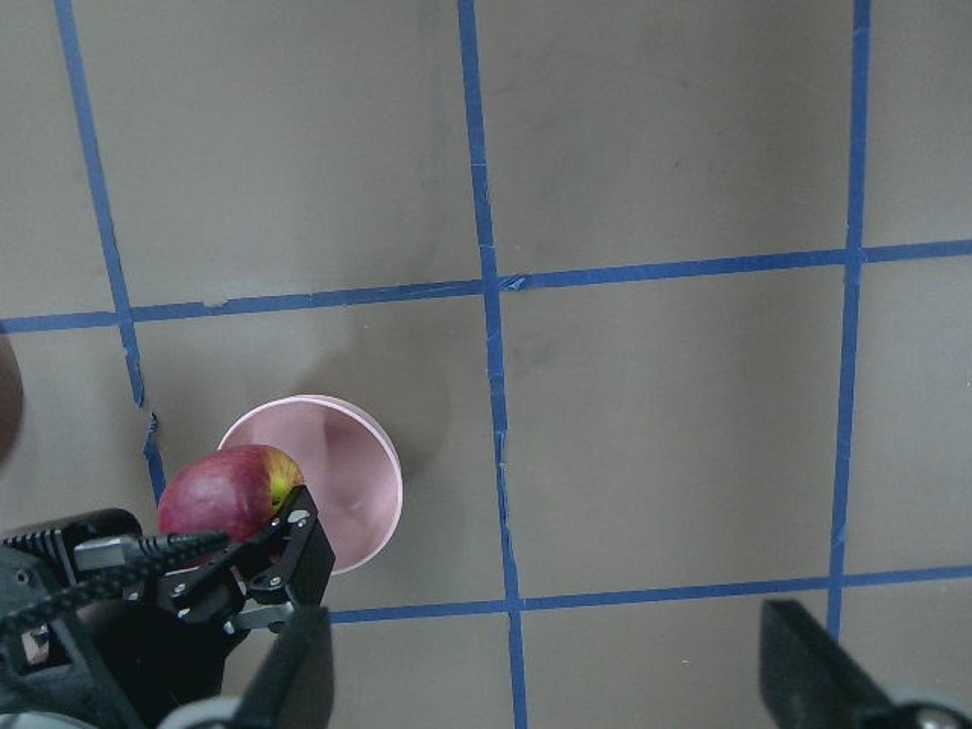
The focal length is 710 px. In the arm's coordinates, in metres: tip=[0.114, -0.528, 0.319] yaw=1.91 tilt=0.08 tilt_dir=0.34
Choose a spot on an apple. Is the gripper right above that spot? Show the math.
Apple: at (231, 492)
Going straight down, the gripper lands at: (510, 364)
Offset right in the picture ≈ -0.141 m
Offset up in the picture ≈ -0.035 m
Picture right, in the arm's axes = (cos(yaw), sin(yaw)) = (cos(1.91), sin(1.91)) = (-0.333, 0.943)
Picture up, in the arm's axes = (-sin(yaw), cos(yaw)) = (-0.943, -0.333)
Move = offset right × picture right + offset up × picture up = -0.141 × (-0.333, 0.943) + (-0.035) × (-0.943, -0.333) = (0.080, -0.121) m
Goal = tip + move = (0.114, -0.528) + (0.080, -0.121) = (0.194, -0.649) m
Length of the move = √(0.080² + (-0.121)²) = 0.145 m
Lined up (within 0.02 m)? 0.145 ≥ 0.02, so no
